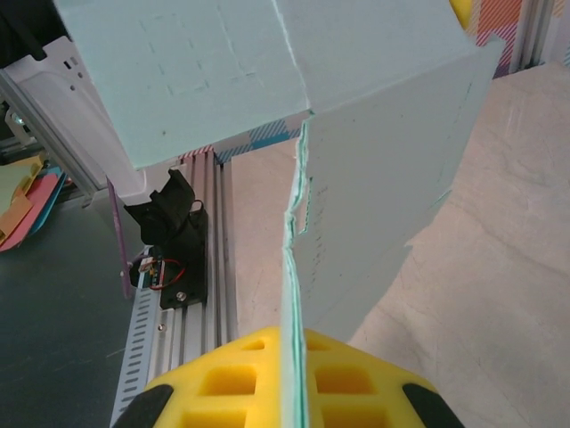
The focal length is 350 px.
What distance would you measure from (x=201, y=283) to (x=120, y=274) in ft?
0.493

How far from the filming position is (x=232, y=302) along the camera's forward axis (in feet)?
1.586

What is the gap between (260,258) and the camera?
528 mm

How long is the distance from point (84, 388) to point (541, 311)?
552mm

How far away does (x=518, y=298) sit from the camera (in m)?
0.388

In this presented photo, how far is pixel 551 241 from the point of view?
42.6cm

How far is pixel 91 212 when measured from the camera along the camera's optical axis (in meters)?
0.746

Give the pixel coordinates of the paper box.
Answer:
(374, 205)

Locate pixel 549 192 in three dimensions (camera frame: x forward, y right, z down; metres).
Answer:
(0.480, 0.372, -0.032)

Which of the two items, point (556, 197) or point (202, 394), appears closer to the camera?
point (202, 394)

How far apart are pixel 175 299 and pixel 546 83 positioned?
775 millimetres

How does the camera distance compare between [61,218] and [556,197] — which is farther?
[61,218]

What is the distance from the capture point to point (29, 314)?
569mm

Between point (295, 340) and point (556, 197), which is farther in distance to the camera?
point (556, 197)

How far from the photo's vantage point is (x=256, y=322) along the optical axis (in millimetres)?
451

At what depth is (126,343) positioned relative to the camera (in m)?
0.479

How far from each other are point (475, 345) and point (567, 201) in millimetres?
254

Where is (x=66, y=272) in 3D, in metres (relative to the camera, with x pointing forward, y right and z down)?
(0.623, -0.385, 0.102)
